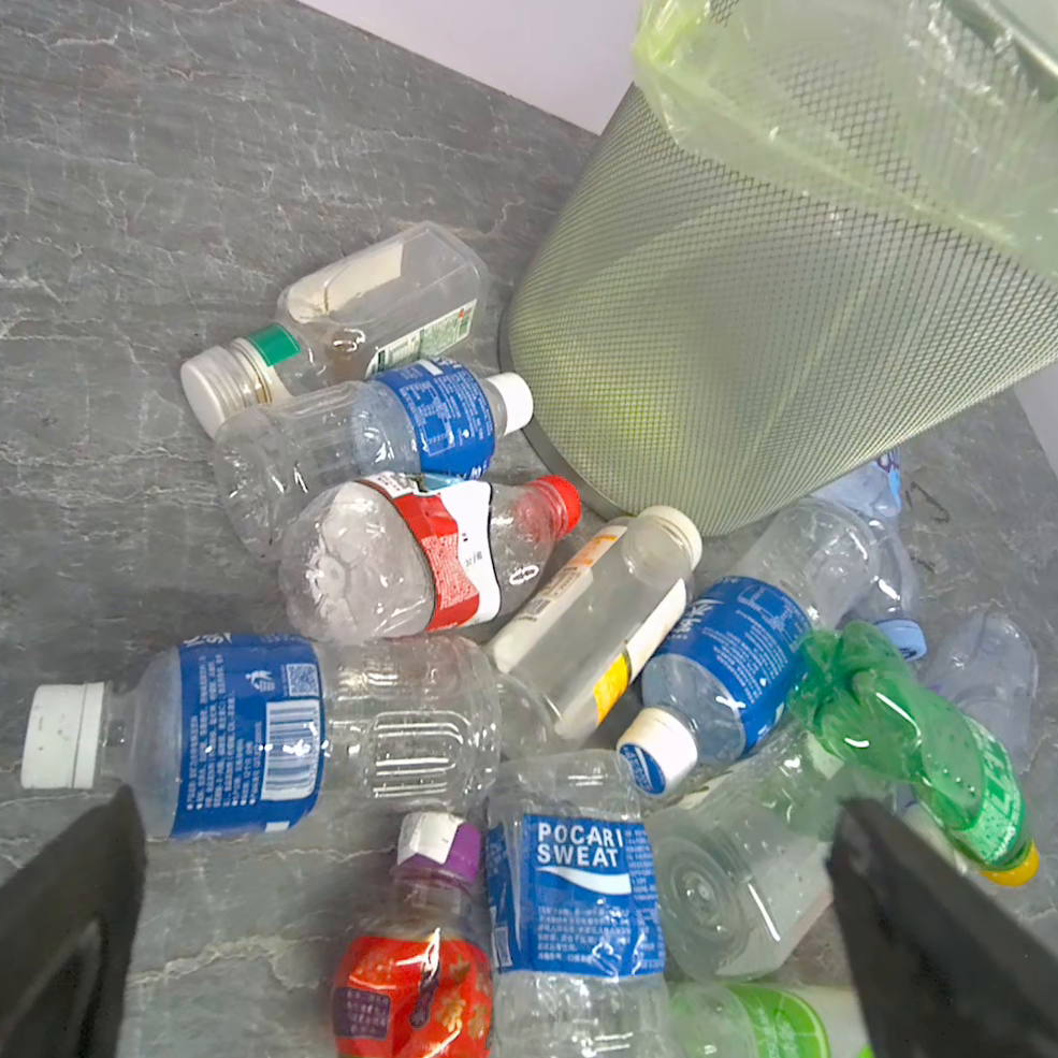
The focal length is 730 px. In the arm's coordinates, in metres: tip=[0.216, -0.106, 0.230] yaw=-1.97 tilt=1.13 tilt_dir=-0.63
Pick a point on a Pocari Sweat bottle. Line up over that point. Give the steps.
Pocari Sweat bottle: at (580, 1013)
Spot straight below the gripper: (189, 935)
Gap right in the picture ≈ 0.128 m
Gap up in the picture ≈ -0.022 m
Picture right, in the arm's axes = (cos(yaw), sin(yaw)) = (cos(-1.97), sin(-1.97)) = (-0.389, -0.921)
Picture up, in the arm's axes = (-sin(yaw), cos(yaw)) = (0.921, -0.389)
Move = gap right × picture right + gap up × picture up = 0.128 × (-0.389, -0.921) + (-0.022) × (0.921, -0.389) = (-0.070, -0.109) m
Goal = tip + move = (0.216, -0.106) + (-0.070, -0.109) = (0.146, -0.215) m
Length of the move = √((-0.070)² + (-0.109)²) = 0.130 m
Lined up to begin with (within 0.02 m)? 0.130 ≥ 0.02, so no
